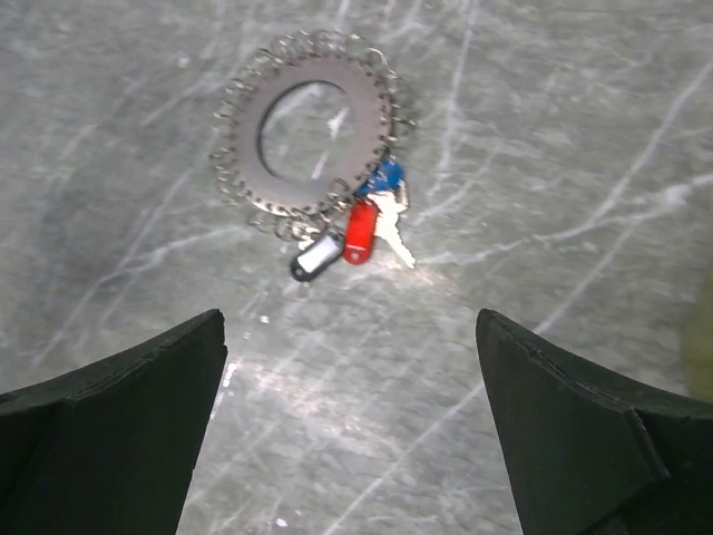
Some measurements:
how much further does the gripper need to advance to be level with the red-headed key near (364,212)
That'd be 15.0cm.
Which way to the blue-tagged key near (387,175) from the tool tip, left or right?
Right for the blue-tagged key near (387,175).
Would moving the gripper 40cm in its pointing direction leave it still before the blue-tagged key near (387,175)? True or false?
False
